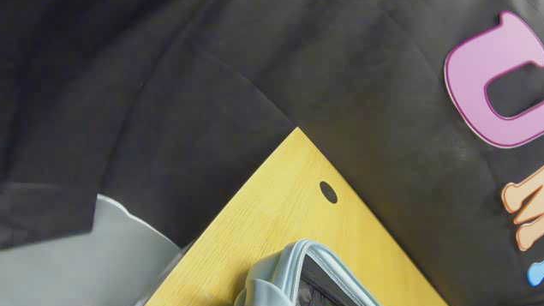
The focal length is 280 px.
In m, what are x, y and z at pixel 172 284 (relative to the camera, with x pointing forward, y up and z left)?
(0.188, -0.116, 0.084)

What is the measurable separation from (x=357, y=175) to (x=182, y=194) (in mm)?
503

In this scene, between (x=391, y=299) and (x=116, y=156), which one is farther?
(x=116, y=156)

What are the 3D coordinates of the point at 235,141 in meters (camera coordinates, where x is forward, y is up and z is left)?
(0.664, 0.035, 0.090)

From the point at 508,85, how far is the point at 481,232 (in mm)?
462

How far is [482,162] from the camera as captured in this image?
1.641 feet

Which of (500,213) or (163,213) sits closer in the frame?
(500,213)

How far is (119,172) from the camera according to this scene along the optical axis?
774 millimetres

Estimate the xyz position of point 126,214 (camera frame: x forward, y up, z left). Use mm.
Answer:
(887, -230, 543)

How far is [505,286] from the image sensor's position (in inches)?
23.56

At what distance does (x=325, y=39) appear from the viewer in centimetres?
51.8

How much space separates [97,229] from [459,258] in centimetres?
118.2

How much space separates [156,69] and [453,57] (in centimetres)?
63.9

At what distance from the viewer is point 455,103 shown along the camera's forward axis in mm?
478

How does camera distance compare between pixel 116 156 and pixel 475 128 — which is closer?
pixel 475 128

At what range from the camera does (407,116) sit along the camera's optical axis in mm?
531

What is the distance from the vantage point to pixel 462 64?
43.9 cm

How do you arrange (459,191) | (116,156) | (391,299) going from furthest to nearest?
1. (116,156)
2. (459,191)
3. (391,299)

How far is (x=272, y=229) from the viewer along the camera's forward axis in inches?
13.63

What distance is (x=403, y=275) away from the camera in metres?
0.554

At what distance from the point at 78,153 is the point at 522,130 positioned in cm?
104.9

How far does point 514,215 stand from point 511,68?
1.473 ft

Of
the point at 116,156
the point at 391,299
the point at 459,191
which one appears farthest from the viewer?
the point at 116,156
